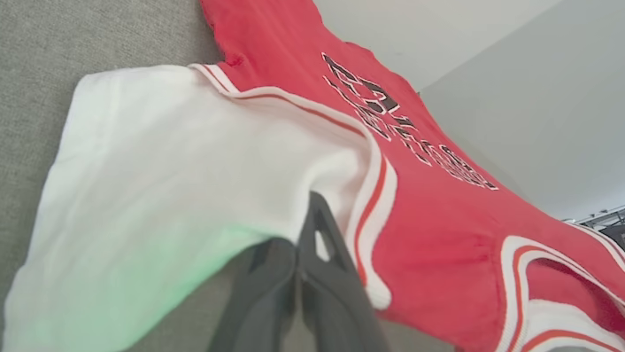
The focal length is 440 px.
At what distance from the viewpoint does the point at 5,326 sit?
0.466ft

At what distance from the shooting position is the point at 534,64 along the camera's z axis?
71.2 cm

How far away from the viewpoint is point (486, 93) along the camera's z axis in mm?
770

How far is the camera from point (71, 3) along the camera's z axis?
21.9 centimetres

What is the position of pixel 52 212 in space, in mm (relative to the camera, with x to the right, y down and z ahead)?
(-101, 14, 166)

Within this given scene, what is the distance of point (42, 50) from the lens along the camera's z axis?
0.20 metres

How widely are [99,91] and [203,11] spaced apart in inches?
5.00

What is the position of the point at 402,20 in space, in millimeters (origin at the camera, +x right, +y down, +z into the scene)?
(130, -224, 613)

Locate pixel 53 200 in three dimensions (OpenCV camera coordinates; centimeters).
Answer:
(-10.1, 1.0, 16.8)

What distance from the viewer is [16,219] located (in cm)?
16.3

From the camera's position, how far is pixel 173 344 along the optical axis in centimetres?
17.2

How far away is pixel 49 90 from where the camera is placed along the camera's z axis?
0.626ft

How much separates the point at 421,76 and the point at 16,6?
0.62m

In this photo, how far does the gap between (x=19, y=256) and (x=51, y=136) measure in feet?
0.17

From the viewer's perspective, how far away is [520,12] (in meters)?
0.62
